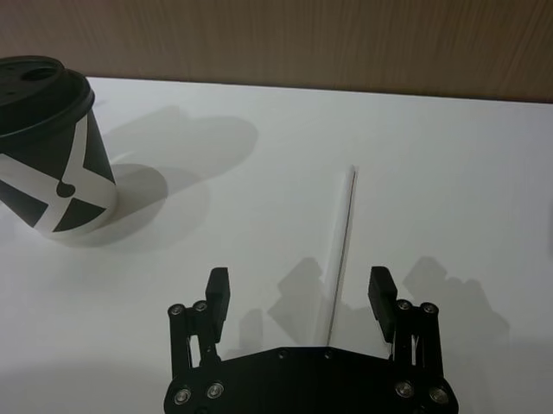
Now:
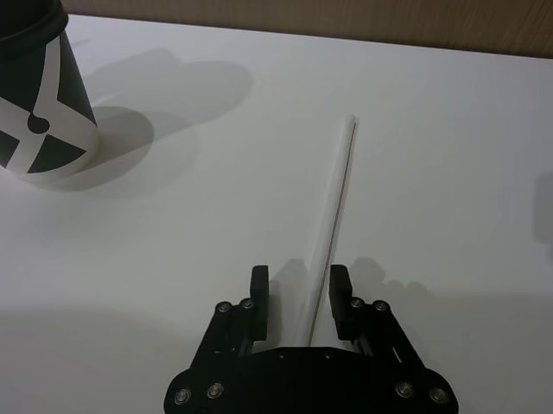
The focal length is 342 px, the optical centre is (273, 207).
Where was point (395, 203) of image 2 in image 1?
[396, 248]
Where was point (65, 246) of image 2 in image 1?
[87, 301]
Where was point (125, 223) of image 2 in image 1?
[143, 277]
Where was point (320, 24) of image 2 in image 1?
[318, 78]
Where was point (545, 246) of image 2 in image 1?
[543, 286]
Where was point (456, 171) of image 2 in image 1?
[453, 215]
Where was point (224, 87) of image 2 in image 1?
[231, 141]
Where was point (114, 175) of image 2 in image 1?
[132, 230]
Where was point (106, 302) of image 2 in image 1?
[127, 355]
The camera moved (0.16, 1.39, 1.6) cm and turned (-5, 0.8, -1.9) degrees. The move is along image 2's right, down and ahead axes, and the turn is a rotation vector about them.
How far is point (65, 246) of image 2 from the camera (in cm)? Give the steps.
In image 1: (87, 301)
Lens distortion: small
Without the rotation = (87, 301) rotated by (5, -0.8, 1.9) degrees = (82, 264)
Disparity in y = 264 - 246 = 18 px
Pixels from centre = 264 - 207 = 57 px
Depth = (focal length * move down - pixels from centre * move ahead) / disparity = (342 * 1.39 - 57 * 1.6) / 18 = (475.38 - 91.2) / 18 = 384.18 / 18 = 21.3 cm
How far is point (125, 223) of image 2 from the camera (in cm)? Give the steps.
In image 1: (143, 277)
Lens distortion: small
Without the rotation = (143, 277) rotated by (5, -0.8, 1.9) degrees = (138, 242)
Disparity in y = 242 - 223 = 19 px
Pixels from centre = 242 - 207 = 35 px
Depth = (focal length * move down - pixels from centre * move ahead) / disparity = (342 * 1.39 - 35 * 1.6) / 19 = (475.38 - 56) / 19 = 419.38 / 19 = 22.1 cm
